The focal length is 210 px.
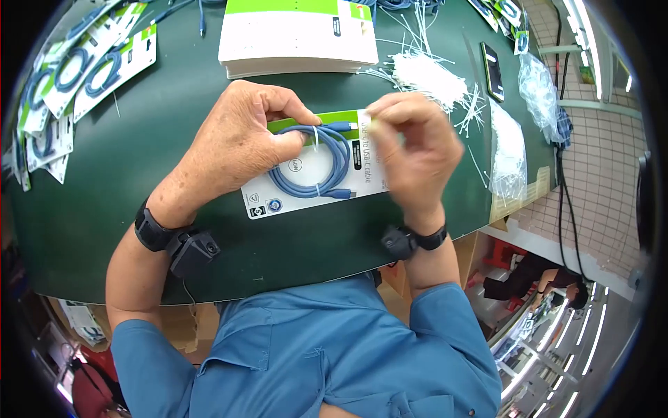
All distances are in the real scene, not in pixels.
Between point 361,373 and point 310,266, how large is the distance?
0.570 feet

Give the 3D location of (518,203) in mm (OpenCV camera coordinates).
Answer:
(605, -10, 474)

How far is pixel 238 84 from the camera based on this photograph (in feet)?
0.449

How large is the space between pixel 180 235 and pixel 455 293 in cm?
38.3

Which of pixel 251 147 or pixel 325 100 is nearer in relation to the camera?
pixel 251 147

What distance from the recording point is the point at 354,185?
238 millimetres

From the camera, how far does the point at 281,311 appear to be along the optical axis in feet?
0.844

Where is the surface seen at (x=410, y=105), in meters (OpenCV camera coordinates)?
(0.066, -0.080, 0.147)

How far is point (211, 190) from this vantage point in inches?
5.83

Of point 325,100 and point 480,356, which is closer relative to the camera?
point 480,356

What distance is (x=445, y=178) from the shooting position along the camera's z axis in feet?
0.596

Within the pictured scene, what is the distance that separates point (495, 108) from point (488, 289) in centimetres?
206.7

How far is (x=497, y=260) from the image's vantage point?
1537mm

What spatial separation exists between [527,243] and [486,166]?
1.132 metres

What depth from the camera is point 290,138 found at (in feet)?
0.583

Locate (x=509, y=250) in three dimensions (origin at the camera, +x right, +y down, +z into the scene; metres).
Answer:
(1.700, 0.411, 1.413)

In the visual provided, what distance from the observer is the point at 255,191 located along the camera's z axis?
0.220 m

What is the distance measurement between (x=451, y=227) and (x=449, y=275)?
11.0 cm

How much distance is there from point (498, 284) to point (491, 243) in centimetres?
51.6

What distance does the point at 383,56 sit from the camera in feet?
0.891
